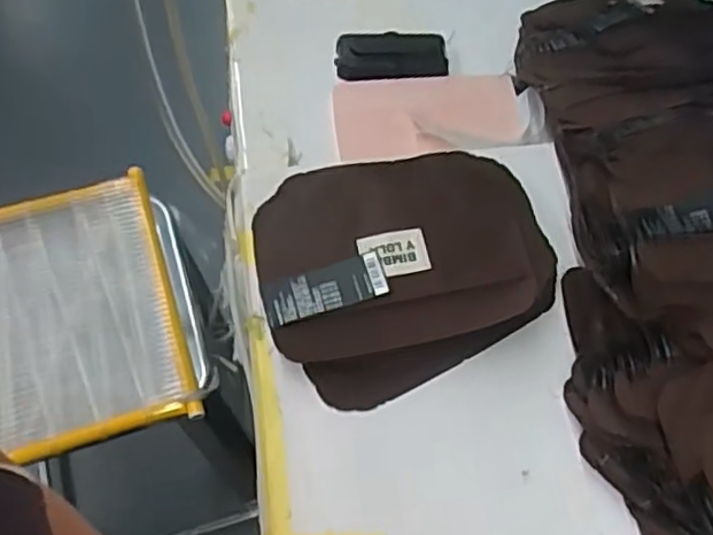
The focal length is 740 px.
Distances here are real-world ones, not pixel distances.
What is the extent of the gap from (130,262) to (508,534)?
55.7cm

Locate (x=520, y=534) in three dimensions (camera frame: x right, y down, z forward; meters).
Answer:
(0.115, 0.187, 0.514)

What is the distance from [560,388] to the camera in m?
0.536

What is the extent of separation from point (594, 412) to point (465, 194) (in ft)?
0.629

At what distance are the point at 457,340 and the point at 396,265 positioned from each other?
0.072 meters

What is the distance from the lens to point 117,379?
80.4cm

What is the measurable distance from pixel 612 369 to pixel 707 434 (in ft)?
0.241

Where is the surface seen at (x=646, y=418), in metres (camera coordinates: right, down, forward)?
(0.199, 0.103, 0.498)

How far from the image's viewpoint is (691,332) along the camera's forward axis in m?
0.502

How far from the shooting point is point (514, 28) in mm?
790

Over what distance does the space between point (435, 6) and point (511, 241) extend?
1.155ft

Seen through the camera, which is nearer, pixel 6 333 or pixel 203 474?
pixel 6 333

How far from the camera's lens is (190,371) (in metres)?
0.816

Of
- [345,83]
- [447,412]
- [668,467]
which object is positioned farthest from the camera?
[345,83]

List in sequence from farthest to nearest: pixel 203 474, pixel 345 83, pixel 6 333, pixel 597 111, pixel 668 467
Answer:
pixel 203 474 > pixel 6 333 > pixel 345 83 > pixel 597 111 > pixel 668 467

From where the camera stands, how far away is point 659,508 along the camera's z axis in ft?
1.598

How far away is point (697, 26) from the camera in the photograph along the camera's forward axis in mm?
745

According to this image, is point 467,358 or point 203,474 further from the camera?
point 203,474

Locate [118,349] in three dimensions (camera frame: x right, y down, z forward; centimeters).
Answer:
(-25.9, 9.0, 82.7)

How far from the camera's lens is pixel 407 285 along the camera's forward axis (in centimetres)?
54.8

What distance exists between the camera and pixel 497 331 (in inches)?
22.20

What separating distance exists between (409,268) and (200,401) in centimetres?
35.4
